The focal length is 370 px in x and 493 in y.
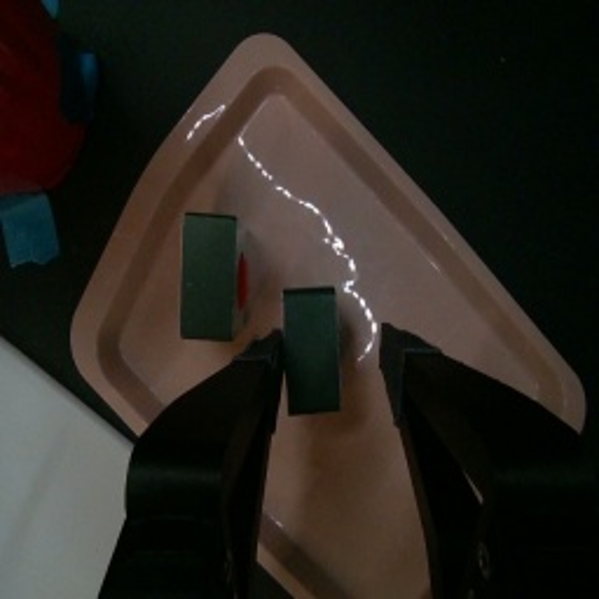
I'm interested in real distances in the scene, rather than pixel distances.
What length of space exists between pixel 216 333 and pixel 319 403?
0.044 metres

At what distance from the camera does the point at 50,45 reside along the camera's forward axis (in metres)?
0.131

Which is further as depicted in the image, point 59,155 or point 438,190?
point 438,190

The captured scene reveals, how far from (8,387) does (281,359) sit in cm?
13.3

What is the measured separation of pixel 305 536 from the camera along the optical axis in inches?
6.93

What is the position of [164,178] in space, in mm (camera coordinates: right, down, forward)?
(-62, -41, 164)

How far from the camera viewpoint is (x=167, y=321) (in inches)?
6.79

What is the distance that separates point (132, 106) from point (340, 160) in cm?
10.1

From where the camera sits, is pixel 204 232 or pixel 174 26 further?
pixel 174 26

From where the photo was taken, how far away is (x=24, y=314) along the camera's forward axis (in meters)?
0.170

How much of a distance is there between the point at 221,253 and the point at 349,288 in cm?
6.6

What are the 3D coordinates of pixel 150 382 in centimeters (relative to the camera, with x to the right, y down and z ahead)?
(-7.1, 2.9, 17.2)

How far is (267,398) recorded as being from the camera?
0.123 metres

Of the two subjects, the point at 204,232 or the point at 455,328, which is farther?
the point at 455,328

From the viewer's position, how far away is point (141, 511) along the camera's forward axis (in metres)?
0.070

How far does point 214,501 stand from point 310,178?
12.9cm

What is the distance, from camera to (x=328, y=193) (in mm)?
176

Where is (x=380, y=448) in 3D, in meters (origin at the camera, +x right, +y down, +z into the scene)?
(0.038, 0.054, 0.178)

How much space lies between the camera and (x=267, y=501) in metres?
0.175

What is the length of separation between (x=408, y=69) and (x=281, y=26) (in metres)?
0.064

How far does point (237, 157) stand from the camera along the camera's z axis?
17.3 centimetres
